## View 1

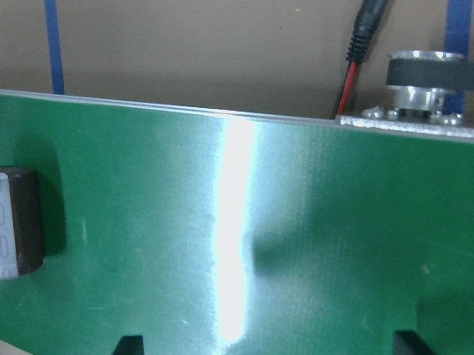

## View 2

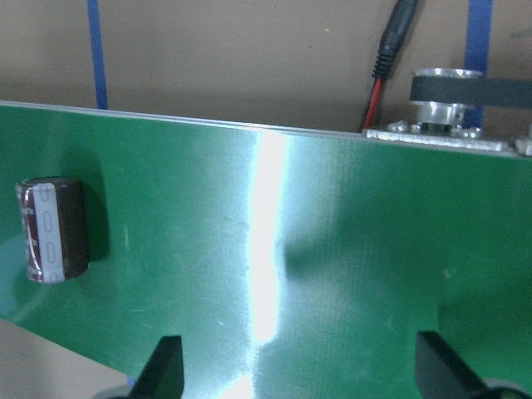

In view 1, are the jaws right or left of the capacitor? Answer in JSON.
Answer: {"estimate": "right"}
